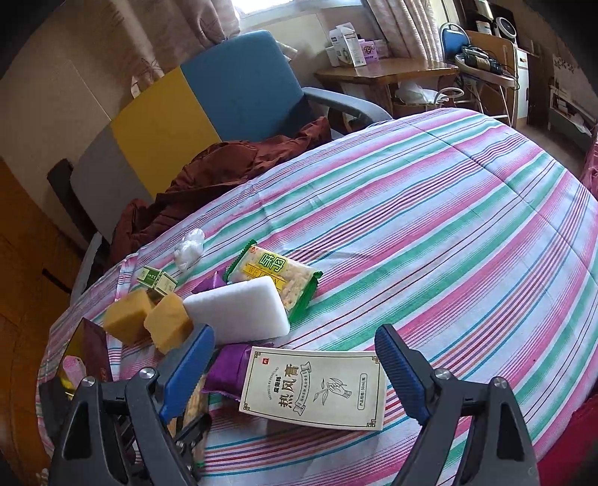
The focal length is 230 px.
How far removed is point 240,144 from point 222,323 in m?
0.43

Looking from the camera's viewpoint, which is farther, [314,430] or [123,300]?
[123,300]

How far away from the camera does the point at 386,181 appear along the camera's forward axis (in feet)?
0.93

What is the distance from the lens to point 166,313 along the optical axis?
235 mm

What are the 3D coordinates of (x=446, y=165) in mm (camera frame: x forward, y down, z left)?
(262, -140, -223)

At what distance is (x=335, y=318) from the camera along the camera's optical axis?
0.672 feet

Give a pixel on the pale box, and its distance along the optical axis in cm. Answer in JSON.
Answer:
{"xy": [314, 385], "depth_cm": 12.8}

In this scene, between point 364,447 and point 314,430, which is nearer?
point 364,447

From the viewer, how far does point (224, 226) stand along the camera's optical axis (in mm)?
343

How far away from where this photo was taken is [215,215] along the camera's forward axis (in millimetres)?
373

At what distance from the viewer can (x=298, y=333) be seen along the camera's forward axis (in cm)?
20.9

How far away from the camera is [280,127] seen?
786 millimetres

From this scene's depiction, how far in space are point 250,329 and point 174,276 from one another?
0.637 feet

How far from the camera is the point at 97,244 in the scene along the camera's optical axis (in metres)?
0.79

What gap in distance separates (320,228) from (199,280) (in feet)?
0.58

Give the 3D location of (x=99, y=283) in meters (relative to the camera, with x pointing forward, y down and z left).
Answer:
(0.443, 0.059, 0.512)

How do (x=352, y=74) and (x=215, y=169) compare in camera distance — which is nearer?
(x=215, y=169)

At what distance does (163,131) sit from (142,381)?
0.94 meters
